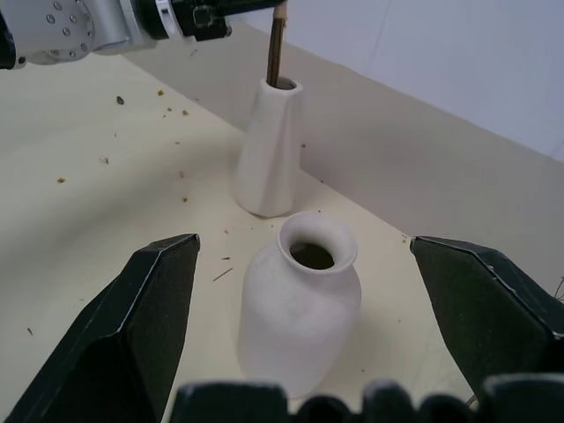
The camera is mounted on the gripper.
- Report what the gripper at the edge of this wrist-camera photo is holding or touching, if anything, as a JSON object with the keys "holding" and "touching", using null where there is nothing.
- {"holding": null, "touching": null}
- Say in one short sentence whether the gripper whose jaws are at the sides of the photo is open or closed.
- The gripper is open.
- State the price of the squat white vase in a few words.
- Can't tell from the photo.
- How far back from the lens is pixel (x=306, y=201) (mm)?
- 433 millimeters
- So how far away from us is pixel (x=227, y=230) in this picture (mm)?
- 378 millimeters
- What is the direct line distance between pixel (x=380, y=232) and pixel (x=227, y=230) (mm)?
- 179 millimeters
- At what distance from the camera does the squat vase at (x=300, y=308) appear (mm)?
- 195 millimeters
